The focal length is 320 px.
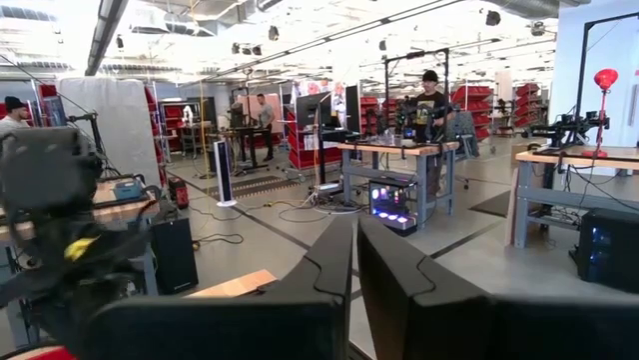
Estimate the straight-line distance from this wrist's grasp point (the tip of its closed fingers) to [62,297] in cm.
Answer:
36.4

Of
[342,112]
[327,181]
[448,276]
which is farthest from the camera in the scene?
[327,181]

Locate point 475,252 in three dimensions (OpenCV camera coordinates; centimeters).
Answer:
(136.5, 65.5, 276.4)

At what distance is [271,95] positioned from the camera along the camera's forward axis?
17.929 ft

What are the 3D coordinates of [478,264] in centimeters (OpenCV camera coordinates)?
(129.0, 70.3, 256.1)

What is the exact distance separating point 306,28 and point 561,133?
404.1 cm

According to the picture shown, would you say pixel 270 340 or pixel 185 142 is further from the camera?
pixel 185 142

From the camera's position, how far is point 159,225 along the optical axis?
89.58 inches

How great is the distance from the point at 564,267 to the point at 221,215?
3.591 metres

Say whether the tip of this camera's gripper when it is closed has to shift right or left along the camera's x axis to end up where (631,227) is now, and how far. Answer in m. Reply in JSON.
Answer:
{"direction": "right", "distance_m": 2.092}

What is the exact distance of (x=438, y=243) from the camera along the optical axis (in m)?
2.967

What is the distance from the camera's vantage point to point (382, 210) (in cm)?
343.0

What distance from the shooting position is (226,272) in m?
2.668

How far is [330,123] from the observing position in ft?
14.056

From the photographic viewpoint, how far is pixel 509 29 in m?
5.056

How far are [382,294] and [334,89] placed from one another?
4.381 metres

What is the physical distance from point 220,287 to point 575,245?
3.178m

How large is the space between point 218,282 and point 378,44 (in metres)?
4.459

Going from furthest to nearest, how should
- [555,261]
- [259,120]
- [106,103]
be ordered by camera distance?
[259,120] > [106,103] > [555,261]

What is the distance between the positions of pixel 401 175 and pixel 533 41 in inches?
149.12

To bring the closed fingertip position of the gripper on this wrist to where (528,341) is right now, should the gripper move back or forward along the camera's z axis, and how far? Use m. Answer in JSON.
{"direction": "back", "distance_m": 0.075}

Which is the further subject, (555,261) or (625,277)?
(555,261)

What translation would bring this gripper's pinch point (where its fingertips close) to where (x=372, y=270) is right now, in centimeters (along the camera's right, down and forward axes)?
(0.4, 0.6, -2.5)

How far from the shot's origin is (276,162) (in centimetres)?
599.9

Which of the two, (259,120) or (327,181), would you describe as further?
(259,120)

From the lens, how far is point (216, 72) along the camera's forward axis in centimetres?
530.9

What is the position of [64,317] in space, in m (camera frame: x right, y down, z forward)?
(-0.267, 0.147, 0.332)
